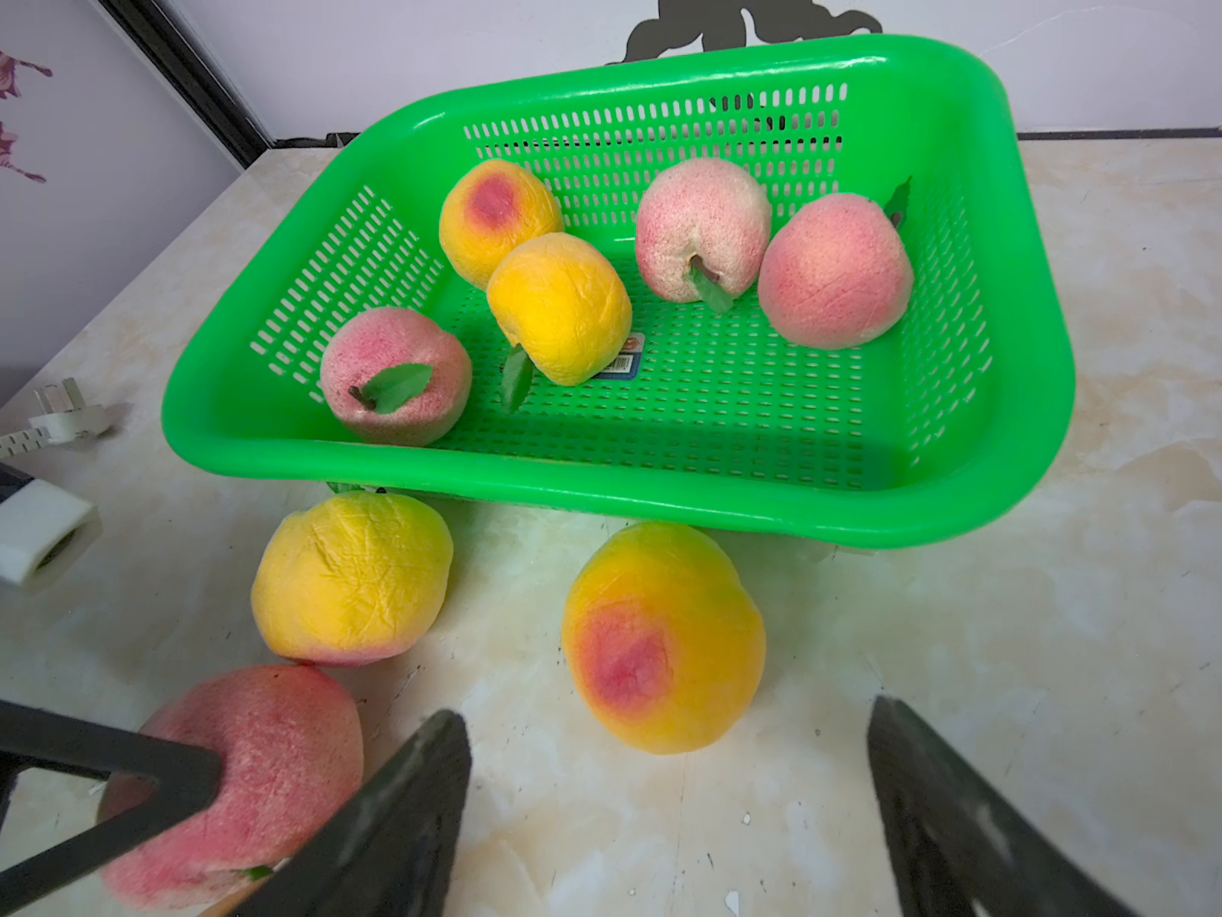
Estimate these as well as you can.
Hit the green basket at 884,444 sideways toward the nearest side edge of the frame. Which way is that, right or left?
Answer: right
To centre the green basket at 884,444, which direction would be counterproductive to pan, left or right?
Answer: left
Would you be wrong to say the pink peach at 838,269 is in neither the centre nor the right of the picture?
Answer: yes
